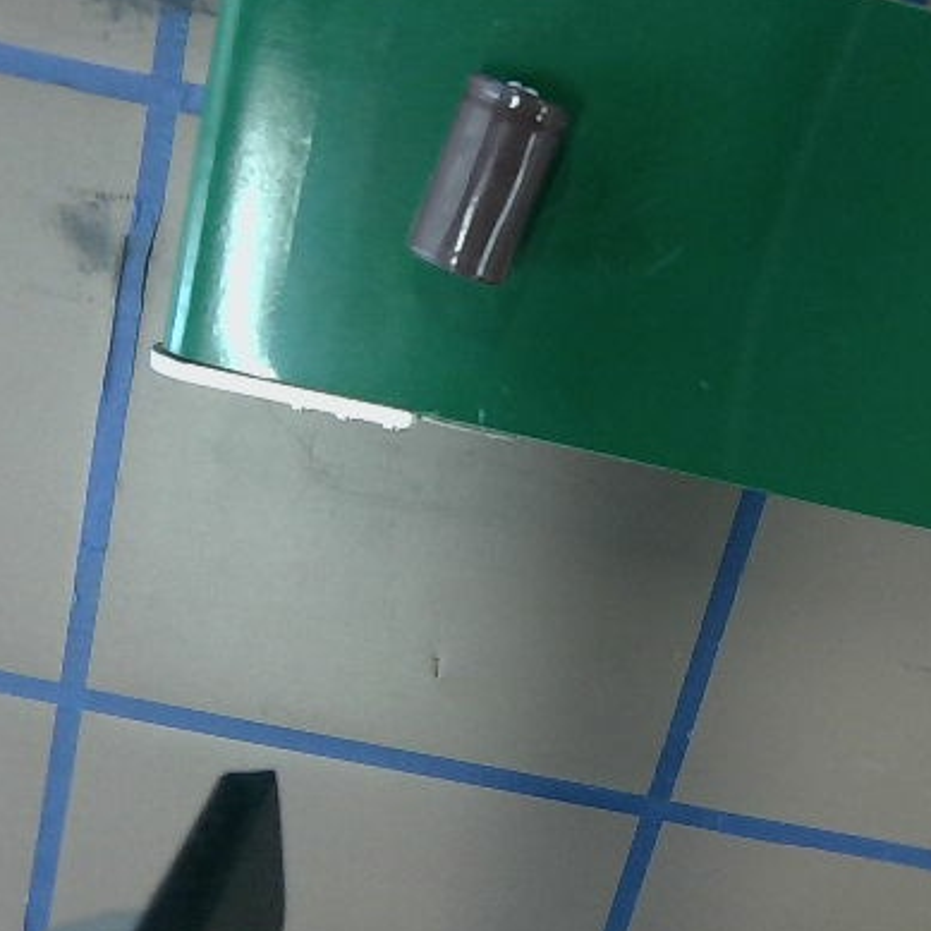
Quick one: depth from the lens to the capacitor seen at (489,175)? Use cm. Approx. 30.0 cm.
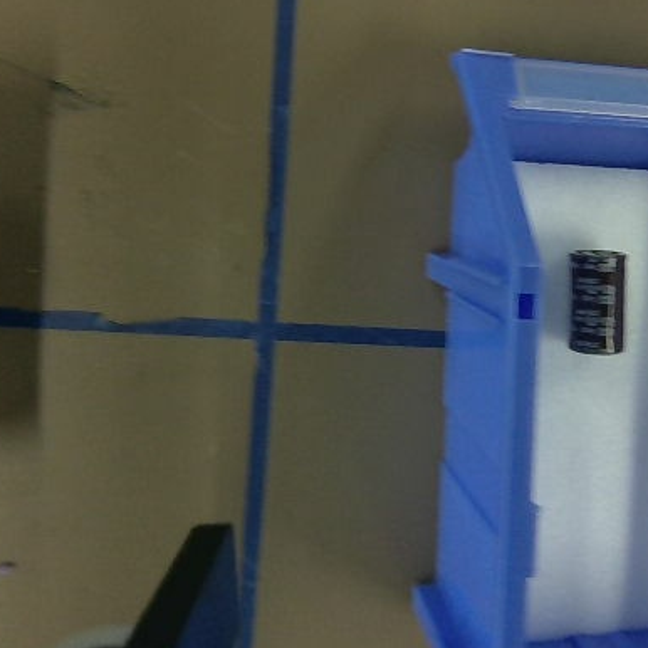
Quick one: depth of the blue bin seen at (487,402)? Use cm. Approx. 34.9 cm.
